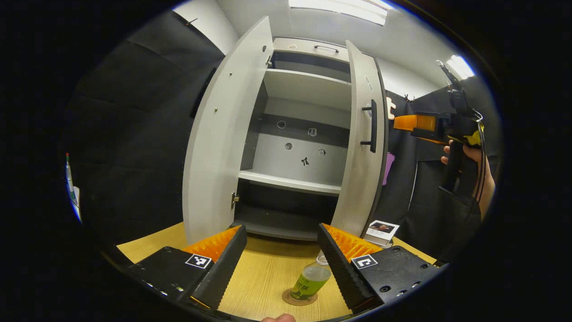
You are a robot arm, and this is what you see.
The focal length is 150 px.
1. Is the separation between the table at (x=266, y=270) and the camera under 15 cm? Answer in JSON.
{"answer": false}
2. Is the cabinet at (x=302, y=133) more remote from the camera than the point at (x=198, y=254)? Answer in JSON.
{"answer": true}
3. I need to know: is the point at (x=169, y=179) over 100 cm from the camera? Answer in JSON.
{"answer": false}
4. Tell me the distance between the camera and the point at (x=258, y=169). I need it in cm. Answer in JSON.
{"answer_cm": 70}
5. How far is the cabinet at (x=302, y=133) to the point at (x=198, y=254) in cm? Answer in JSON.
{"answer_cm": 67}
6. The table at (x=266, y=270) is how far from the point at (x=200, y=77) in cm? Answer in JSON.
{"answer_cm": 125}
